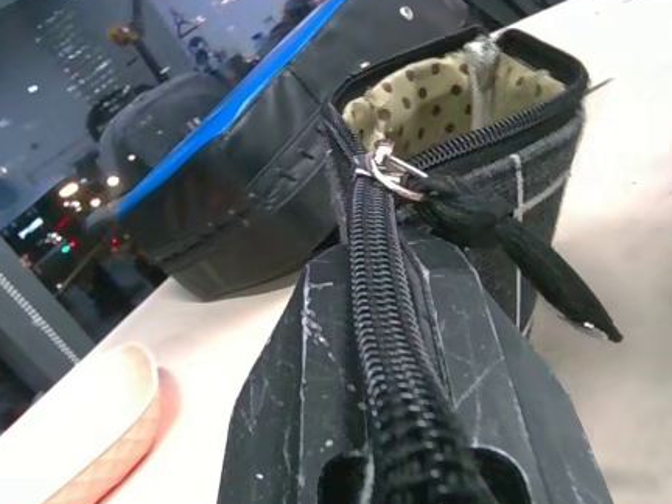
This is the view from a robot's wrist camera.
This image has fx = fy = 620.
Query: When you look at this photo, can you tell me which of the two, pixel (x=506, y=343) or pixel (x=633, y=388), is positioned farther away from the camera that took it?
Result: pixel (x=633, y=388)
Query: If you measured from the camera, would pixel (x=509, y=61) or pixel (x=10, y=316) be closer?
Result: pixel (x=509, y=61)
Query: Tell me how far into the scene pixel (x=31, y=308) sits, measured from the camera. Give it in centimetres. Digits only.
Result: 79.1
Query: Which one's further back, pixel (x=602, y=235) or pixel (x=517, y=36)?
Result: pixel (x=602, y=235)
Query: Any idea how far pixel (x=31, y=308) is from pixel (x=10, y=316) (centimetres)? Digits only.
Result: 3.0
